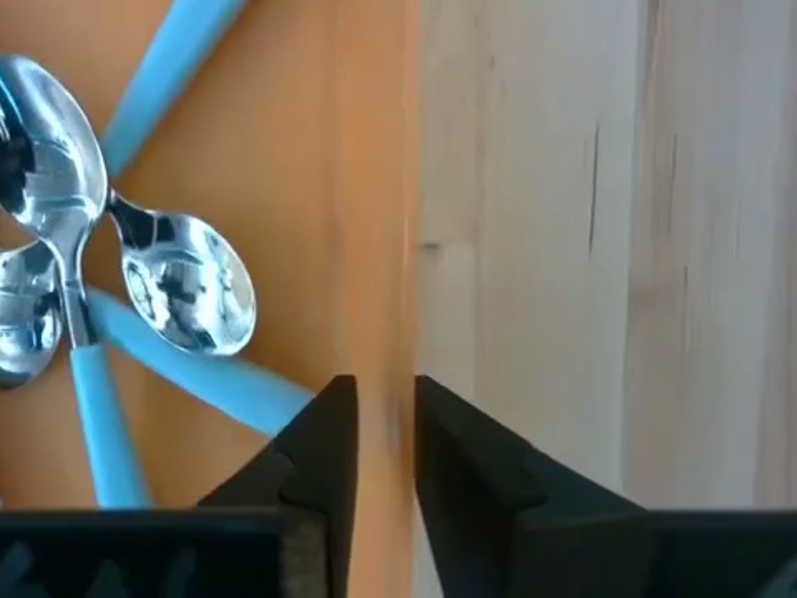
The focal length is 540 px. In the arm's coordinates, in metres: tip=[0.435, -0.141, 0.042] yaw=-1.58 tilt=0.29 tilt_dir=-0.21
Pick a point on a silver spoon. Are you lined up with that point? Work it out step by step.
Silver spoon: pixel (40, 160)
Spot straight below the gripper: (362, 361)
Offset right in the picture ≈ -0.077 m
Offset up in the picture ≈ 0.051 m
Picture right, in the arm's axes = (cos(yaw), sin(yaw)) = (cos(-1.58), sin(-1.58)) = (-0.009, -1.000)
Picture up, in the arm's axes = (-sin(yaw), cos(yaw)) = (1.000, -0.009)
Move = offset right × picture right + offset up × picture up = -0.077 × (-0.009, -1.000) + 0.051 × (1.000, -0.009) = (0.052, 0.077) m
Goal = tip + move = (0.435, -0.141) + (0.052, 0.077) = (0.487, -0.064) m
Length of the move = √(0.052² + 0.077²) = 0.093 m
Lined up (within 0.02 m)? 0.093 ≥ 0.02, so no
